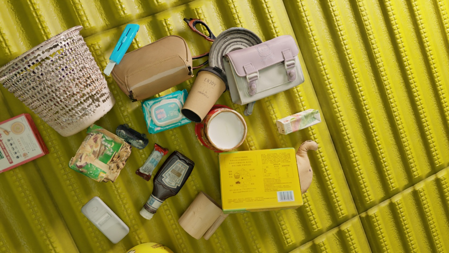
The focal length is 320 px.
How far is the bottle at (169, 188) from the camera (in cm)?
88.1
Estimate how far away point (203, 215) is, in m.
0.858
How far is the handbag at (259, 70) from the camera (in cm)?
88.4
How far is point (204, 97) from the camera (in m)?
0.807
